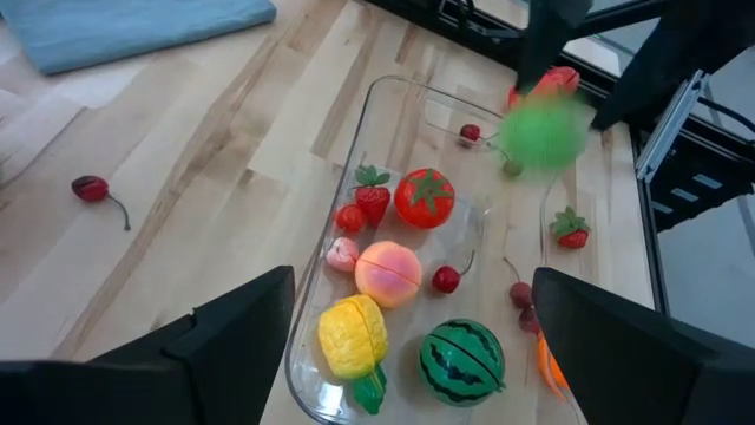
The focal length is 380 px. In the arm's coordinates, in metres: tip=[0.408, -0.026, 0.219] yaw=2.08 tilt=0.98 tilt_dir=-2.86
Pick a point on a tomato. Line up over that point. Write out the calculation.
Tomato: pixel (425, 196)
Spot straight below the gripper: (303, 397)
Offset right in the image: about 0.078 m
Offset up in the image: about 0.154 m
Image right, in the arm's axes = (cos(yaw), sin(yaw)) = (cos(2.08), sin(2.08)) = (-0.487, 0.873)
Image up, in the arm's axes = (-sin(yaw), cos(yaw)) = (-0.873, -0.487)
Move = offset right * image right + offset up * image up = 0.078 * (-0.487, 0.873) + 0.154 * (-0.873, -0.487) = (-0.172, -0.007) m
Target = tip + move = (0.408, -0.026) + (-0.172, -0.007) = (0.236, -0.033) m
Distance to move = sqrt((-0.172)^2 + (-0.007)^2) = 0.172 m
Lined up already (within 0.02 m)? 0.172 >= 0.02, so no
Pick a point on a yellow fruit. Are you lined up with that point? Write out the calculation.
Yellow fruit: pixel (353, 334)
Spot straight below the gripper: (303, 397)
Offset right in the image: about 0.023 m
Offset up in the image: about 0.032 m
Image right, in the arm's axes = (cos(yaw), sin(yaw)) = (cos(2.08), sin(2.08)) = (-0.487, 0.873)
Image up, in the arm's axes = (-sin(yaw), cos(yaw)) = (-0.873, -0.487)
Move = offset right * image right + offset up * image up = 0.023 * (-0.487, 0.873) + 0.032 * (-0.873, -0.487) = (-0.039, 0.004) m
Target = tip + move = (0.408, -0.026) + (-0.039, 0.004) = (0.369, -0.022) m
Distance to move = sqrt((-0.039)^2 + 0.004^2) = 0.039 m
Lined up (within 0.02 m)? 0.039 >= 0.02, so no
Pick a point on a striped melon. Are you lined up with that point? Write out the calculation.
Striped melon: pixel (464, 360)
Spot straight below the gripper: (303, 397)
Offset right in the image: about 0.099 m
Offset up in the image: about 0.019 m
Image right, in the arm's axes = (cos(yaw), sin(yaw)) = (cos(2.08), sin(2.08)) = (-0.487, 0.873)
Image up, in the arm's axes = (-sin(yaw), cos(yaw)) = (-0.873, -0.487)
Move = offset right * image right + offset up * image up = 0.099 * (-0.487, 0.873) + 0.019 * (-0.873, -0.487) = (-0.065, 0.077) m
Target = tip + move = (0.408, -0.026) + (-0.065, 0.077) = (0.343, 0.051) m
Distance to move = sqrt((-0.065)^2 + 0.077^2) = 0.101 m
Lined up (within 0.02 m)? 0.101 >= 0.02, so no
